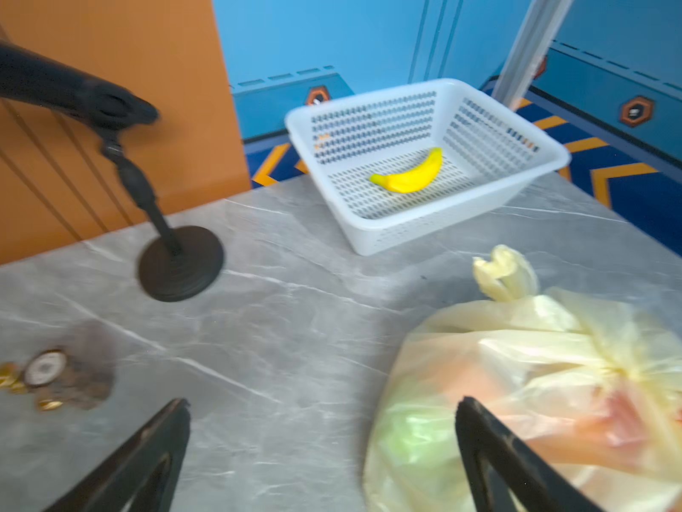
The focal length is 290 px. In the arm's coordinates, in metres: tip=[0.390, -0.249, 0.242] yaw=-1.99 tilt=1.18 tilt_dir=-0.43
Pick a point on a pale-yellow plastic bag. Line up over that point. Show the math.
Pale-yellow plastic bag: pixel (628, 411)
Where the gripper would land: (316, 481)
Offset right in the picture ≈ 0.198 m
Offset up in the picture ≈ 0.023 m
Picture right, in the arm's axes = (cos(yaw), sin(yaw)) = (cos(-1.99), sin(-1.99)) = (-0.407, -0.913)
Picture up, in the arm's axes = (-sin(yaw), cos(yaw)) = (0.913, -0.407)
Move = offset right × picture right + offset up × picture up = 0.198 × (-0.407, -0.913) + 0.023 × (0.913, -0.407) = (-0.060, -0.190) m
Goal = tip + move = (0.390, -0.249) + (-0.060, -0.190) = (0.330, -0.439) m
Distance to move = √((-0.060)² + (-0.190)²) = 0.199 m
Already lined up (within 0.02 m)? 0.199 ≥ 0.02, so no
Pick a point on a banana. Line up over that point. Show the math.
Banana: pixel (408, 182)
Where the gripper would land: (316, 481)
Offset right in the picture ≈ 0.149 m
Offset up in the picture ≈ 0.364 m
Picture right, in the arm's axes = (cos(yaw), sin(yaw)) = (cos(-1.99), sin(-1.99)) = (-0.407, -0.913)
Picture up, in the arm's axes = (-sin(yaw), cos(yaw)) = (0.913, -0.407)
Move = offset right × picture right + offset up × picture up = 0.149 × (-0.407, -0.913) + 0.364 × (0.913, -0.407) = (0.272, -0.284) m
Goal = tip + move = (0.390, -0.249) + (0.272, -0.284) = (0.662, -0.533) m
Distance to move = √(0.272² + (-0.284)²) = 0.393 m
Already lined up (within 0.02 m)? 0.393 ≥ 0.02, so no
